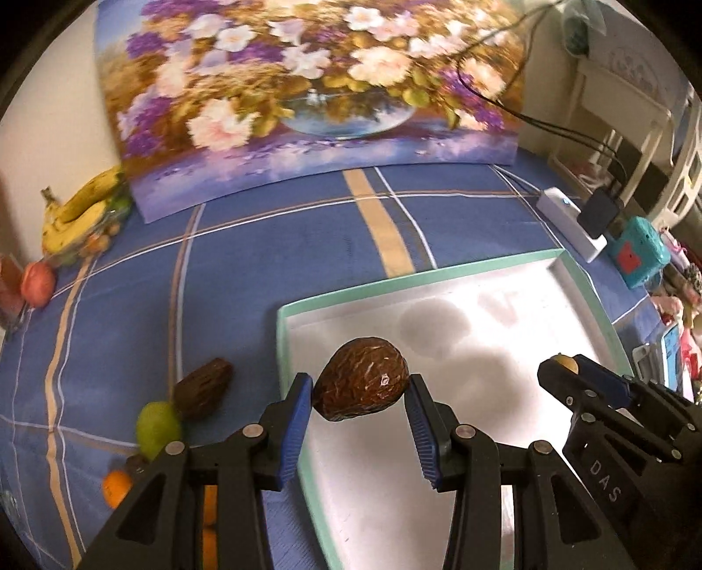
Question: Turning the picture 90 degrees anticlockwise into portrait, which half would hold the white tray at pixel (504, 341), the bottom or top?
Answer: Top.

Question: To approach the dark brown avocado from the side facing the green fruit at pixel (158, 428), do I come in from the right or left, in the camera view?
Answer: Left.

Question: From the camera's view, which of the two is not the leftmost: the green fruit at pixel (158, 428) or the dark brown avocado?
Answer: The dark brown avocado.

